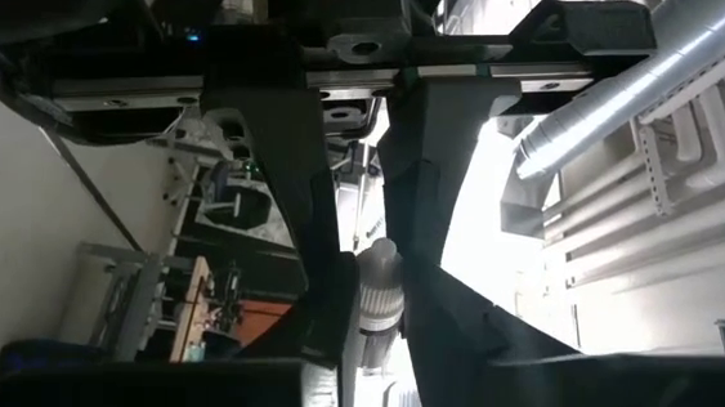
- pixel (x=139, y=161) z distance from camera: 3.32m
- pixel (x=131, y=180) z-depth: 3.22m
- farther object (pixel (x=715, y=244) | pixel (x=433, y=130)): pixel (x=715, y=244)
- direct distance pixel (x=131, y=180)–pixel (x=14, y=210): 1.28m
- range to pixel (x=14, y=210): 1.96m
